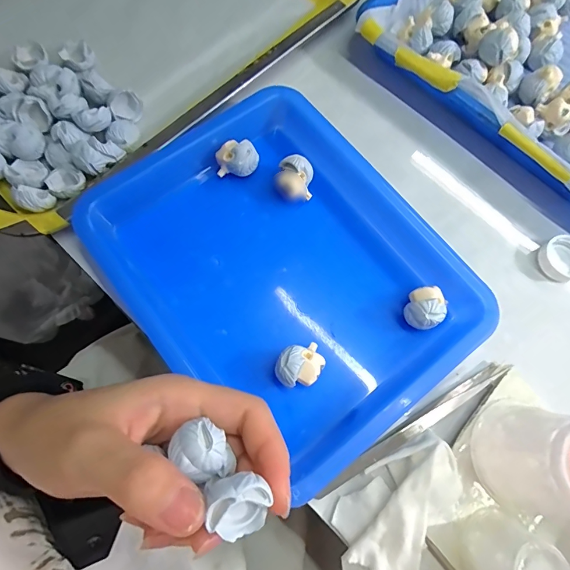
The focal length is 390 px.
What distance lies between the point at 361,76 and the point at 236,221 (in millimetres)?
167

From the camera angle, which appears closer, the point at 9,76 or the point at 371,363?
the point at 371,363

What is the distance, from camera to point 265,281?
25.5cm

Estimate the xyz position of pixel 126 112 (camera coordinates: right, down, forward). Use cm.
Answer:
(-11.3, -12.3, 27.7)

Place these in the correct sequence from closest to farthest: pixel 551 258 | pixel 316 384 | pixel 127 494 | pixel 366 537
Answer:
pixel 127 494 < pixel 366 537 < pixel 316 384 < pixel 551 258

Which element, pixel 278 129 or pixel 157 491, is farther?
pixel 278 129

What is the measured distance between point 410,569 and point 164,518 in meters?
0.14

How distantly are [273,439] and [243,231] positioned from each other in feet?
0.49

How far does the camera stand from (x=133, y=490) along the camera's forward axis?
0.421 ft

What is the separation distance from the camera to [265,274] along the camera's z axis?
25.6 cm

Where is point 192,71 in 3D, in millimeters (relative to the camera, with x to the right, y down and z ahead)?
(-72, -164, 299)

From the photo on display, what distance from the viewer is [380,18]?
0.30m

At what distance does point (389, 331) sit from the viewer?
247mm

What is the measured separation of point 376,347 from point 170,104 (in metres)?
0.23

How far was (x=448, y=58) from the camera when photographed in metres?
0.29

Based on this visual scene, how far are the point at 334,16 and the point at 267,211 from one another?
17.6cm

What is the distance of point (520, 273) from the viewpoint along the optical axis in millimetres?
266

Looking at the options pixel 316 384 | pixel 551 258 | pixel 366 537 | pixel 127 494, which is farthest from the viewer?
pixel 551 258

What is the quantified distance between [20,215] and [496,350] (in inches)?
12.39

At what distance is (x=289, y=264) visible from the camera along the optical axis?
257 mm

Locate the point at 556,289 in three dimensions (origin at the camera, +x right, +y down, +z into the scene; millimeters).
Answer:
(184, 3, 262)

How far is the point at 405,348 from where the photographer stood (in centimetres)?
24.4

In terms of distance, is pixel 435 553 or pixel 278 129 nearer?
pixel 435 553
